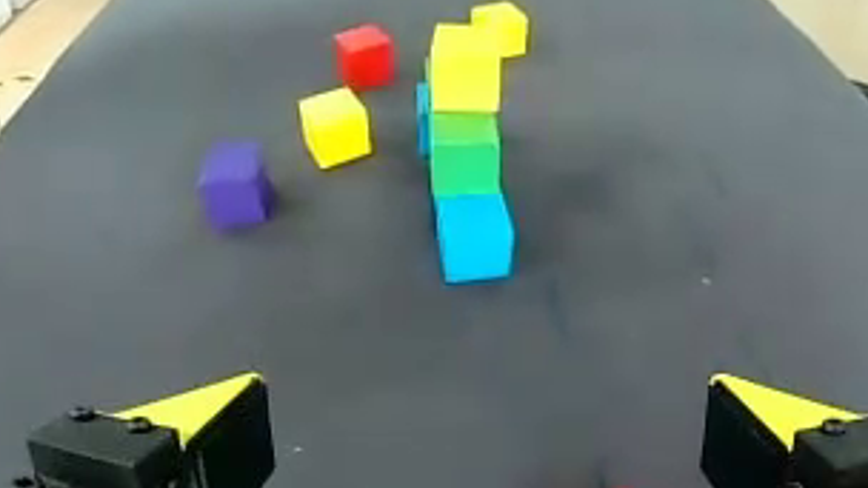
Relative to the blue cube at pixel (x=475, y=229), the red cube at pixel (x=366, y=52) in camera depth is farther.
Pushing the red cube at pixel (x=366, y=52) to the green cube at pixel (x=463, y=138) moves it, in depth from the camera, closer
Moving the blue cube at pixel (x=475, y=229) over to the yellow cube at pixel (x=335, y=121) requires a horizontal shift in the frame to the left.
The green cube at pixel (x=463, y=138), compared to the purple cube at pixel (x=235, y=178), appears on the right side in the image.
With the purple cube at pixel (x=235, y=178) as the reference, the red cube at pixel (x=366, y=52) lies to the right in the picture.
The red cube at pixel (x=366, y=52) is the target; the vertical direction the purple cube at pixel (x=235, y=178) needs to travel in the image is up.
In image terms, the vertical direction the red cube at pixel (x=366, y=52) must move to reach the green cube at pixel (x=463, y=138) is down.
